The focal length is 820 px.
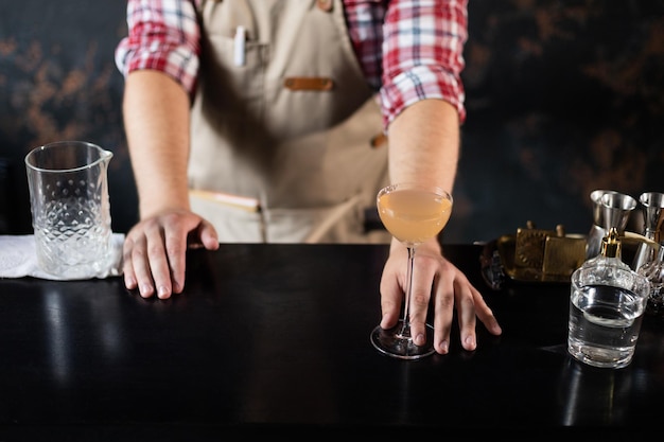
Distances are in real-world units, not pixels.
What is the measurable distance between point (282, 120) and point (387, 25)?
15.2 inches

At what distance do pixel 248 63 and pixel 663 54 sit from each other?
156 centimetres

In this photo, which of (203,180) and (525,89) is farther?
(525,89)

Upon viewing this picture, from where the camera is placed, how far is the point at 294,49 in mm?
2039

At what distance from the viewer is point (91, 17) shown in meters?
2.80

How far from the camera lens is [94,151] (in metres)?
1.49

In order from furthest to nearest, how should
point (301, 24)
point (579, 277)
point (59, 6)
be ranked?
point (59, 6)
point (301, 24)
point (579, 277)

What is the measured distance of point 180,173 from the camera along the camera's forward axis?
1.73 metres

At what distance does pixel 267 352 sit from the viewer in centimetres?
120

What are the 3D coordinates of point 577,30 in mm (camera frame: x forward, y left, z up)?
(2805, -839, 652)

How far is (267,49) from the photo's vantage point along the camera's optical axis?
2.05 metres

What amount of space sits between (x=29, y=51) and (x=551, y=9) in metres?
1.79

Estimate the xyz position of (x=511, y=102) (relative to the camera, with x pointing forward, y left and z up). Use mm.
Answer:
(2895, -634, 419)

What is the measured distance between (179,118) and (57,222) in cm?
50

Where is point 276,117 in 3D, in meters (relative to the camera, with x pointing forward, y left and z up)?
(2.09, 0.14, 0.27)

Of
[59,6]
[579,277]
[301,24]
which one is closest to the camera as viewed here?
[579,277]

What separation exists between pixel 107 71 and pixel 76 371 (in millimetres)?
1924

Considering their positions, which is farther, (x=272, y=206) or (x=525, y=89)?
(x=525, y=89)

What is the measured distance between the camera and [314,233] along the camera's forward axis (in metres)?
2.25

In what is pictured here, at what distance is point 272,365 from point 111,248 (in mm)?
489

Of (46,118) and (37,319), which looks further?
(46,118)

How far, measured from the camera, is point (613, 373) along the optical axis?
46.0 inches

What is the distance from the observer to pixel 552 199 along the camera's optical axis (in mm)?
3033
